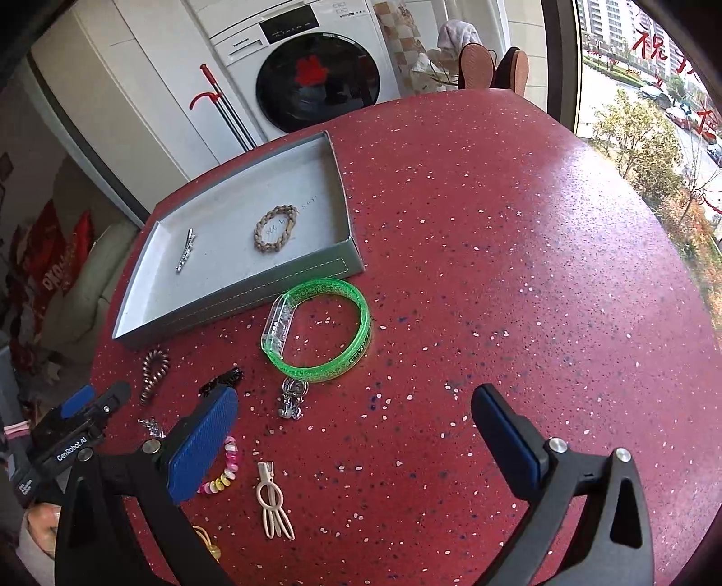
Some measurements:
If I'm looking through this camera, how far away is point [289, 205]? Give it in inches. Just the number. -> 10.3
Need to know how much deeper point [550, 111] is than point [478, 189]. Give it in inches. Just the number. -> 13.8
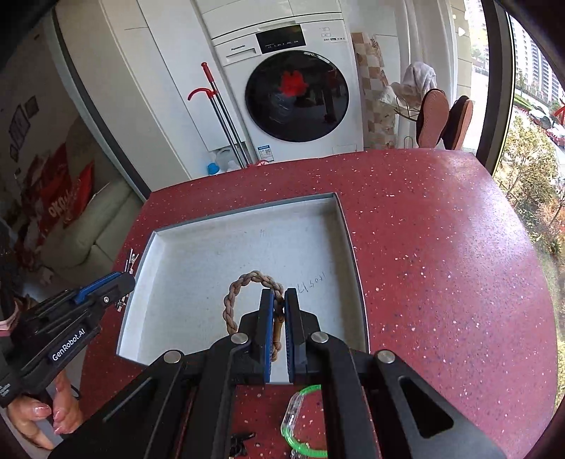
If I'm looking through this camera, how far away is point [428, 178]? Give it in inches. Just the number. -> 11.0
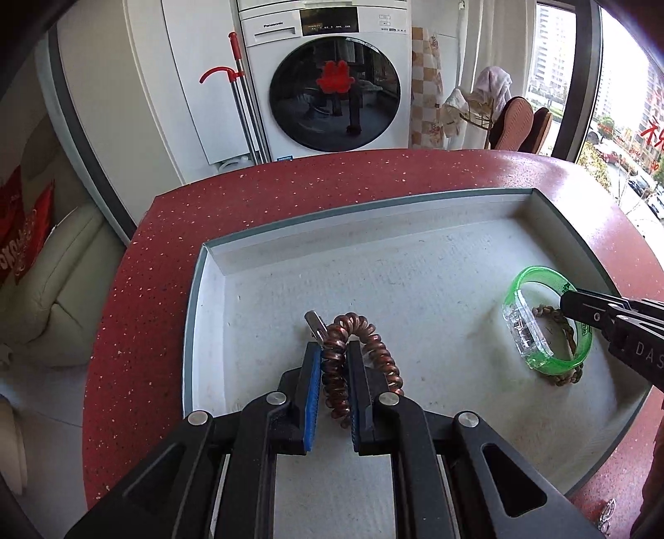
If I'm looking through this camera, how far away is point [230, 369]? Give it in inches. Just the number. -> 5.5
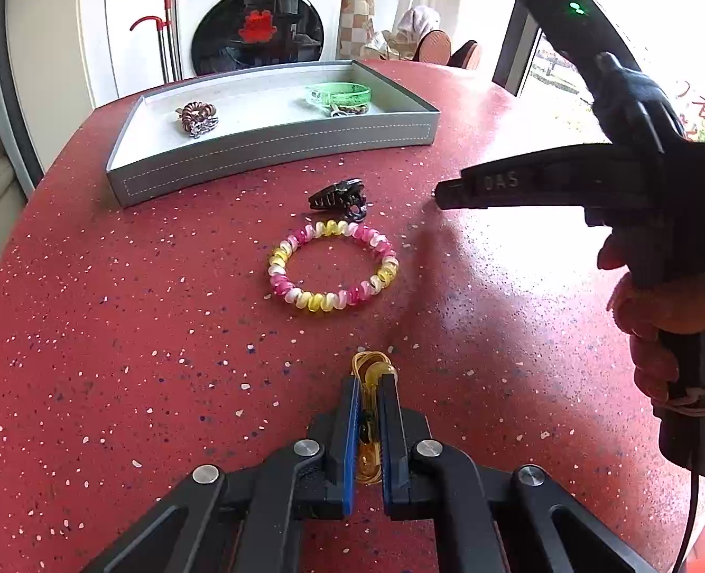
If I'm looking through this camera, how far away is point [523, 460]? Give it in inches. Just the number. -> 4.8
